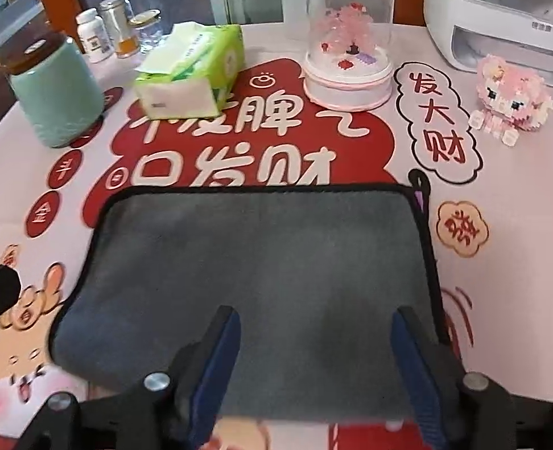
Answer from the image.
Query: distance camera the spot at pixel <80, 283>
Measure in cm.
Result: The camera depth at the spot at pixel <80, 283> is 26.5 cm.
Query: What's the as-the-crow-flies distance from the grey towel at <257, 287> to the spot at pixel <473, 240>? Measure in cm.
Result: The distance from the grey towel at <257, 287> to the spot at pixel <473, 240> is 18.2 cm.
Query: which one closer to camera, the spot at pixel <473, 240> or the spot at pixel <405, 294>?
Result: Comparing how far the spot at pixel <473, 240> and the spot at pixel <405, 294> are from the camera, the nearer is the spot at pixel <405, 294>.
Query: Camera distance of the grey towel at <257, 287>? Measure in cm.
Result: In camera coordinates, the grey towel at <257, 287> has a depth of 25.1 cm.
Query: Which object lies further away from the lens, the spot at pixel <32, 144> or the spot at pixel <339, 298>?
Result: Of the spot at pixel <32, 144> and the spot at pixel <339, 298>, the one sitting further away is the spot at pixel <32, 144>.
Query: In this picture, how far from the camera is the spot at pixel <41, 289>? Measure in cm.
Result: Looking through the camera, the spot at pixel <41, 289> is about 28.5 cm away.
